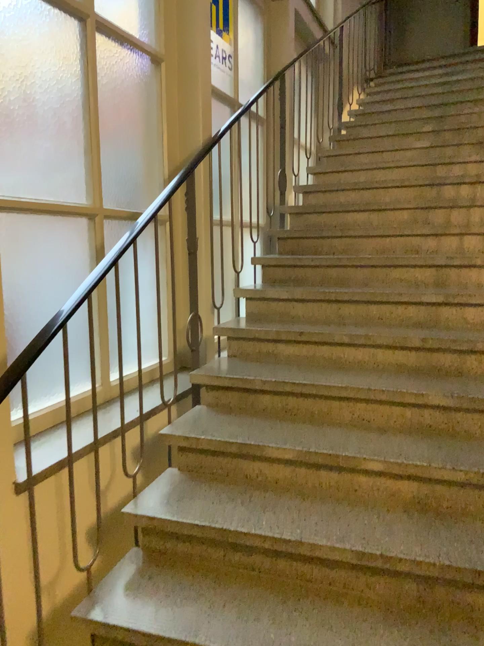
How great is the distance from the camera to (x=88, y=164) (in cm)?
238

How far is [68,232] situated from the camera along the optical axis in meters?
2.26

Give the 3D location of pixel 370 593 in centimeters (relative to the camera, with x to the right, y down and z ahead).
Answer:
(39, 84, 163)

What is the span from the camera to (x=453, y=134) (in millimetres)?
4340

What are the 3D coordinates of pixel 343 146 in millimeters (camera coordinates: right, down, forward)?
(874, -1454, 4590)

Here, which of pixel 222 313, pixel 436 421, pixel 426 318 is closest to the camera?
pixel 436 421

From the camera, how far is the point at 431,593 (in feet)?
5.20

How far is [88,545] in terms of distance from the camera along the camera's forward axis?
2070 mm

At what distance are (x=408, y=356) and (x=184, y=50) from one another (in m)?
2.07

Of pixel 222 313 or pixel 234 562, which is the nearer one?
pixel 234 562

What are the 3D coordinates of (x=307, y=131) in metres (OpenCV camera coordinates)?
(0.56, -1.55, 4.49)

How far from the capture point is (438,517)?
1.74 m

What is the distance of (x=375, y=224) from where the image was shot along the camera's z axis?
11.3 feet

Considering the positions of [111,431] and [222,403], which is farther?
[222,403]

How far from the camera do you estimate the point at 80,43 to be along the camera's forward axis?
7.66ft

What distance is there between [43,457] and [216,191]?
6.40ft

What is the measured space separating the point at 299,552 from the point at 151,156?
7.36 feet

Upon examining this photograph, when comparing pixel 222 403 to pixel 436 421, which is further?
pixel 222 403

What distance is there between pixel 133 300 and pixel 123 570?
0.94 meters

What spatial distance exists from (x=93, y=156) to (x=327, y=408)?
1509 millimetres

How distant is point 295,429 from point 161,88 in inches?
79.0

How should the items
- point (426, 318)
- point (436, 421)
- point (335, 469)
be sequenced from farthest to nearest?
1. point (426, 318)
2. point (436, 421)
3. point (335, 469)

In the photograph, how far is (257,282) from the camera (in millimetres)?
3092
